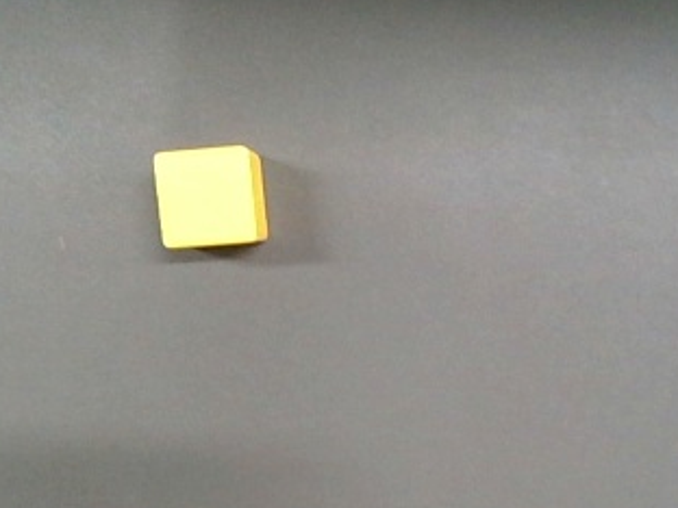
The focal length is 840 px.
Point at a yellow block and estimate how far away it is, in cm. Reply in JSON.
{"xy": [205, 194], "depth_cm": 43.8}
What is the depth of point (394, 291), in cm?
49.6
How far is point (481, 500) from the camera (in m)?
0.51
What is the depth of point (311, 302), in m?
0.50
